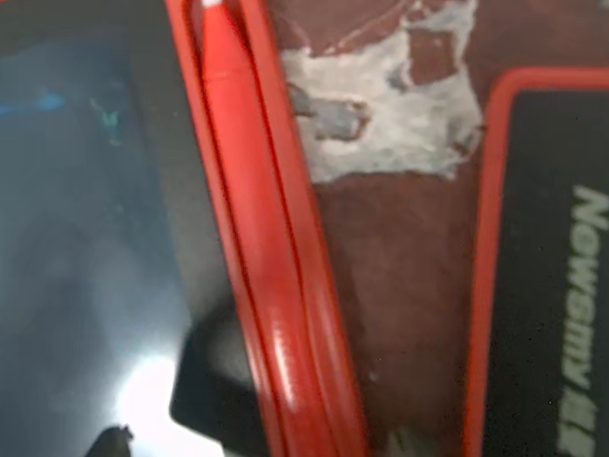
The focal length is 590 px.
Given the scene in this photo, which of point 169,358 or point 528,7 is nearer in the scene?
point 528,7

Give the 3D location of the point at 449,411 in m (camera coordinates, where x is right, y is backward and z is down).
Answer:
(0.023, -0.103, 0.026)

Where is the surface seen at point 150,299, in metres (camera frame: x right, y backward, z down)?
(-0.028, -0.108, 0.011)

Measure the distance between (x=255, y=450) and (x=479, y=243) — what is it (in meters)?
0.05

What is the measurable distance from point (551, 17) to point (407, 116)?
0.02 m

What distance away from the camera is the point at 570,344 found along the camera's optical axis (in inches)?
3.57

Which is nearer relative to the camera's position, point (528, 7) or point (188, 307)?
point (528, 7)

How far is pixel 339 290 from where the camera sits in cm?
10.2

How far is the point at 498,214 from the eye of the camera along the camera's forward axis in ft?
0.29

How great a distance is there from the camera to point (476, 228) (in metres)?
0.09

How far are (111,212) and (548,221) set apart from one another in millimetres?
72

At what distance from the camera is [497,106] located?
0.276 ft

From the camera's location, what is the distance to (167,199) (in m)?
0.10

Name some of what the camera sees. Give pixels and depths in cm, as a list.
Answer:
- red stylus (250, 171): 9.5 cm

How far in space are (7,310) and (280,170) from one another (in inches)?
2.50

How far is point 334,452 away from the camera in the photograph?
10.6cm

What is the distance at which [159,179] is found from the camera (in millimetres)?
101
